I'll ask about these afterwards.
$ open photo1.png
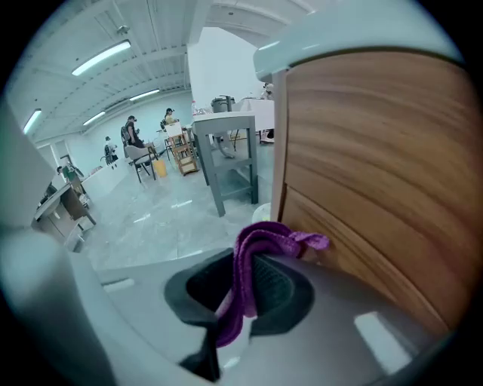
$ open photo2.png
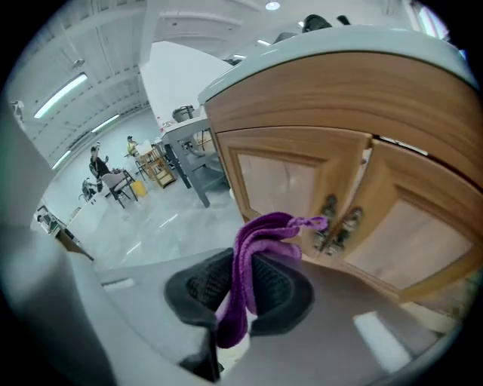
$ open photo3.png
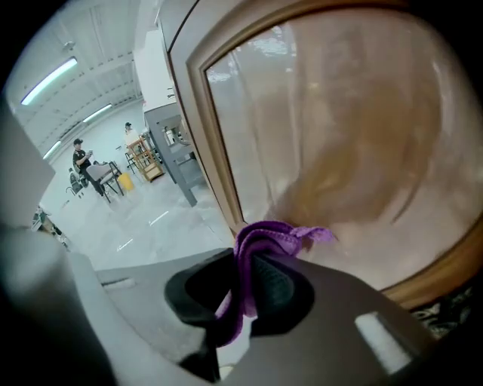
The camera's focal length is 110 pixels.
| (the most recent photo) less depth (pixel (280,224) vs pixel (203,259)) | pixel (203,259) |
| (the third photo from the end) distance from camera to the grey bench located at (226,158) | 944 mm |
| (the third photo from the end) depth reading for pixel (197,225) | 942 mm |
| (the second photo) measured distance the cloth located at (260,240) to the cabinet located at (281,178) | 134 mm |
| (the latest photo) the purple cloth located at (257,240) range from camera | 99 mm |
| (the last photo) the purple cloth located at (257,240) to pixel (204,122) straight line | 122 mm |
